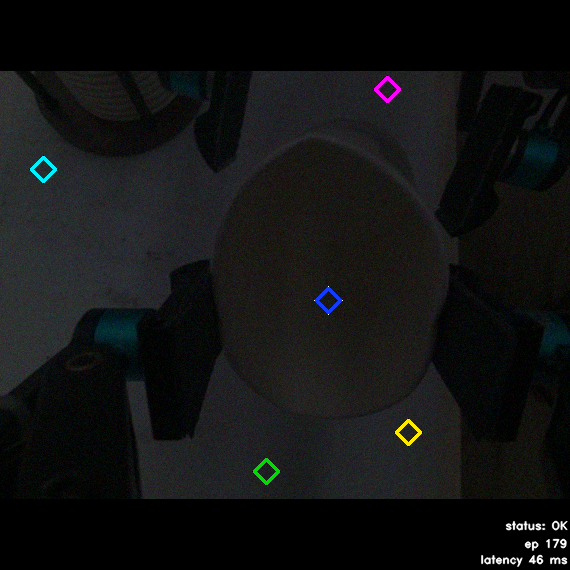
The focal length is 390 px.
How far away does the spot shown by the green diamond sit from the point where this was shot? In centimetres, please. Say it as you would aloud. nineteen centimetres
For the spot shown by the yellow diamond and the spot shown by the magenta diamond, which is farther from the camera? the spot shown by the magenta diamond
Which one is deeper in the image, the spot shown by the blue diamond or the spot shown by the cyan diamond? the spot shown by the cyan diamond
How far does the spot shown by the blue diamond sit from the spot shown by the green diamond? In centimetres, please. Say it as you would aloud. twelve centimetres
